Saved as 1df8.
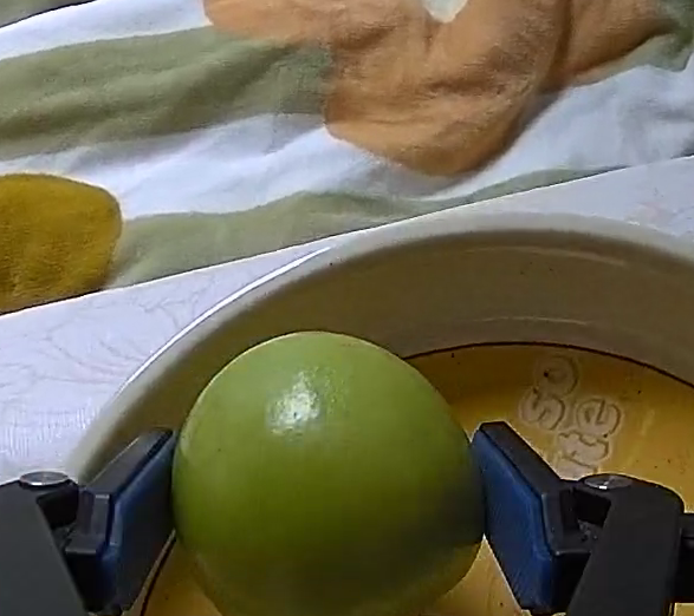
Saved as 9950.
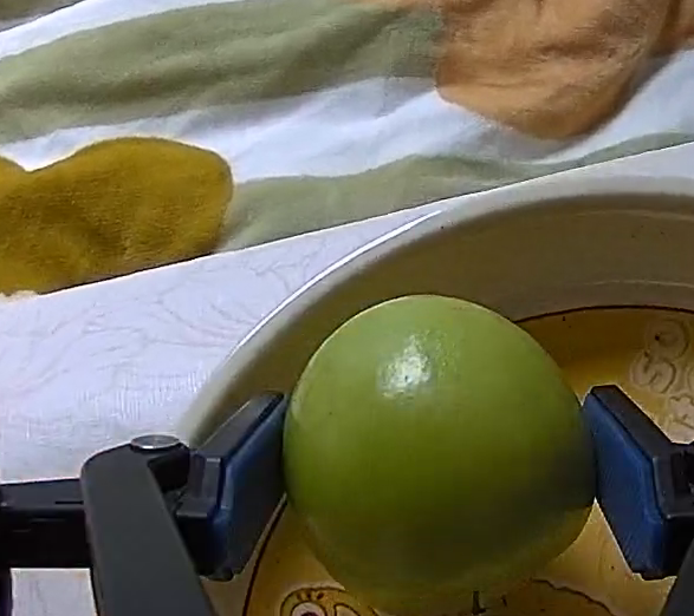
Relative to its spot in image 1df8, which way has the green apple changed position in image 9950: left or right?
right
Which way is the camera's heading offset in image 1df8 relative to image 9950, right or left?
right
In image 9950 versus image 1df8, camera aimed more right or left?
left
